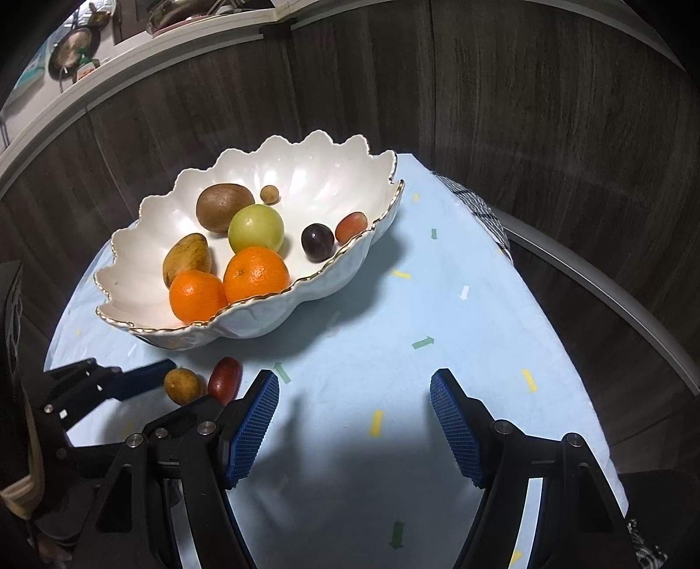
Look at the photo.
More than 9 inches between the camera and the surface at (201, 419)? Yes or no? no
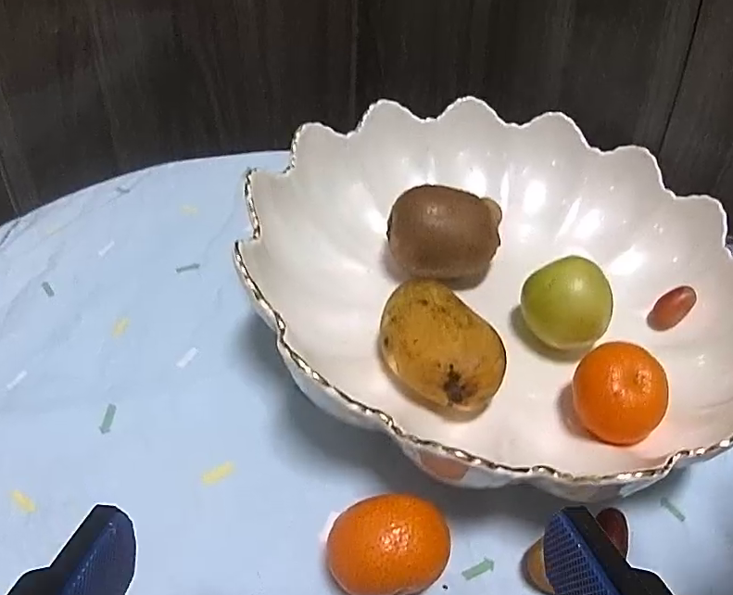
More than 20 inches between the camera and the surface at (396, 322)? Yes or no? no
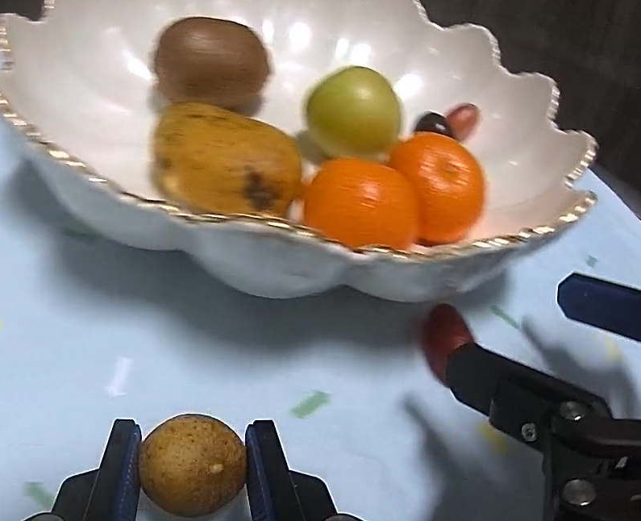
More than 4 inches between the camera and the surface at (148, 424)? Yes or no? yes
